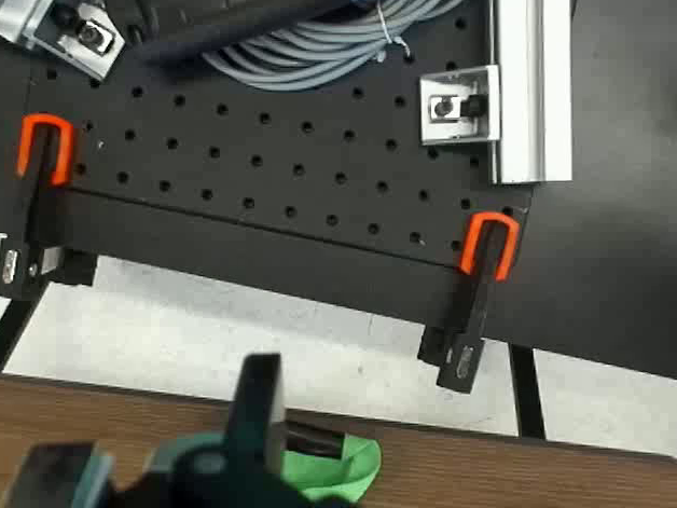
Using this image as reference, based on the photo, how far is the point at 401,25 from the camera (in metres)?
0.454

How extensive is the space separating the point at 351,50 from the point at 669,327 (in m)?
0.257

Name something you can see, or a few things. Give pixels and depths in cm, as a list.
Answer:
- green cloth [325,471]: 48.2 cm

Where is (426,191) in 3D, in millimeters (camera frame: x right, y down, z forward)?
(53, -37, 473)

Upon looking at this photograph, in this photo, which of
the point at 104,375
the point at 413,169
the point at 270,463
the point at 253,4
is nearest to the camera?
the point at 270,463

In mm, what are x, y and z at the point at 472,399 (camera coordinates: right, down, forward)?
(206, 223, 1193)

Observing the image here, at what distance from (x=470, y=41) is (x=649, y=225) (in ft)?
0.512

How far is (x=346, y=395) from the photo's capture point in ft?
3.919

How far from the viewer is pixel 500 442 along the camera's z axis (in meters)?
0.491

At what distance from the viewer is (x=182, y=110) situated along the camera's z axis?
18.66 inches

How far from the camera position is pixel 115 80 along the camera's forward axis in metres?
0.475

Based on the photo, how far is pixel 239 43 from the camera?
0.462 m

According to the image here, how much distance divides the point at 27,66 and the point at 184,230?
133mm

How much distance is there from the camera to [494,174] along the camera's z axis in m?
0.454

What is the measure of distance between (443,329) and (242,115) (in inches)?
6.99

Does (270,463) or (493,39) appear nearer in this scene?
(270,463)

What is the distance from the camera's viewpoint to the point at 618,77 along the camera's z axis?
47.3 cm
